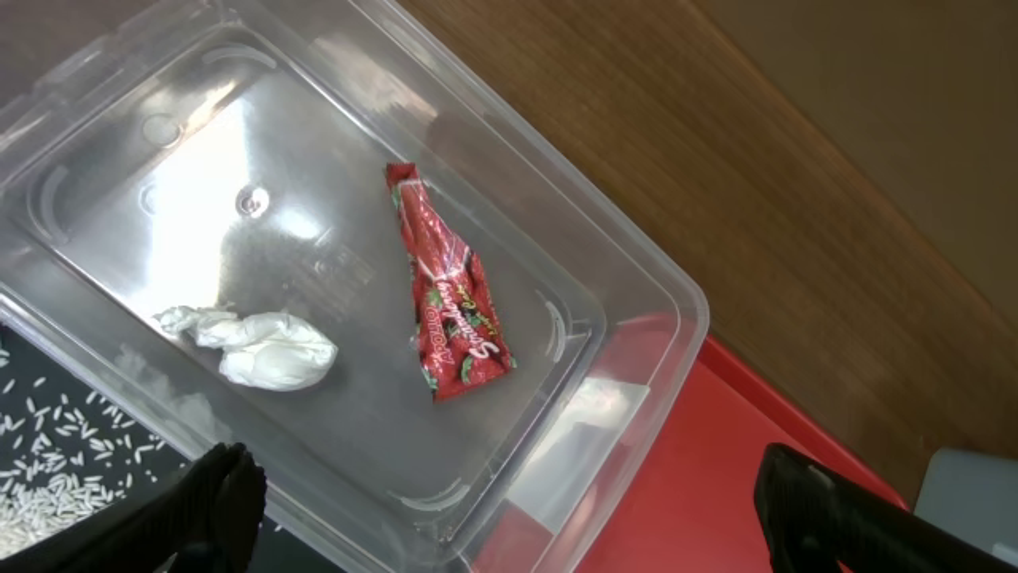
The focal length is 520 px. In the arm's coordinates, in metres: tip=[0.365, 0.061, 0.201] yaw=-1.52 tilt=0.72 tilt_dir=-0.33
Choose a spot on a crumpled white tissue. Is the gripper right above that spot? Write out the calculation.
Crumpled white tissue: pixel (261, 346)
Going straight down, the gripper lands at: (391, 419)
Offset right in the picture ~ -0.066 m
Offset up in the picture ~ 0.035 m
Picture right, in the arm's axes = (cos(yaw), sin(yaw)) = (cos(-1.52), sin(-1.52)) = (0.051, -0.999)
Picture up, in the arm's axes = (-sin(yaw), cos(yaw)) = (0.999, 0.051)
Move = offset right * picture right + offset up * picture up = -0.066 * (0.051, -0.999) + 0.035 * (0.999, 0.051) = (0.032, 0.068) m
Target = tip + move = (0.365, 0.061) + (0.032, 0.068) = (0.397, 0.129) m
Distance to move = sqrt(0.032**2 + 0.068**2) = 0.075 m
Lined up (within 0.02 m)? 0.075 >= 0.02, so no
